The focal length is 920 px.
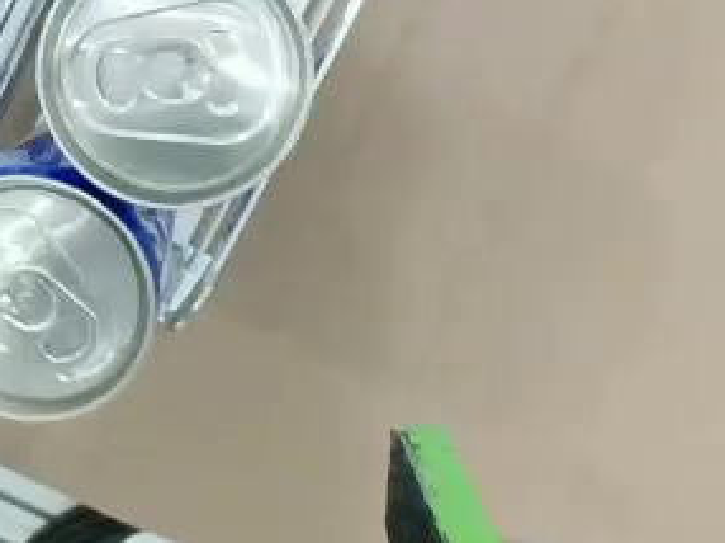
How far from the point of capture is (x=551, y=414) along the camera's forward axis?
36.1 centimetres

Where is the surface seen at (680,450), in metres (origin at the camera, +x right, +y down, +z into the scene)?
(0.138, 0.076, 0.378)

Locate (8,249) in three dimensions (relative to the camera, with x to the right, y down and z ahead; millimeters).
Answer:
(-68, -4, 168)

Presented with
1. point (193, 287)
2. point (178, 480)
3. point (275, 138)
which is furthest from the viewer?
point (178, 480)

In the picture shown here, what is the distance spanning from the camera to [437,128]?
12.59 inches

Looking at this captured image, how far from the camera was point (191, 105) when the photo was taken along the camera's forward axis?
0.543 ft

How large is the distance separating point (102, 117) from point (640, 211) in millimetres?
236

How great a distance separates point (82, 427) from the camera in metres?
0.332

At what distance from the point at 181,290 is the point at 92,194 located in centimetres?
13.5

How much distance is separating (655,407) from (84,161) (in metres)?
0.279

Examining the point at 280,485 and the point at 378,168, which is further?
the point at 280,485

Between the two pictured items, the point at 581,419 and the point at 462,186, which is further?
the point at 581,419

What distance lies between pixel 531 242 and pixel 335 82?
9.4cm

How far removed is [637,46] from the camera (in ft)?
1.060

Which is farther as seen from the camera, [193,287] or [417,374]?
[417,374]

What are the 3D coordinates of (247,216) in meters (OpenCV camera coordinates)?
(-0.040, -0.019, 0.318)

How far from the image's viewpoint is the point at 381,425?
0.350 meters

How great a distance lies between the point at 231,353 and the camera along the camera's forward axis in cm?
33.2

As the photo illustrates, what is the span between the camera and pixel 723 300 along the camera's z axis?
36.0 cm

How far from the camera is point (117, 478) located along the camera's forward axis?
1.115 ft

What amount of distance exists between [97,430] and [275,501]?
0.075 metres

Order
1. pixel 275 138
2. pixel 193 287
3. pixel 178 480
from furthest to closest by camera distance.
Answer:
pixel 178 480
pixel 193 287
pixel 275 138

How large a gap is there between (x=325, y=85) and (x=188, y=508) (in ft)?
0.557
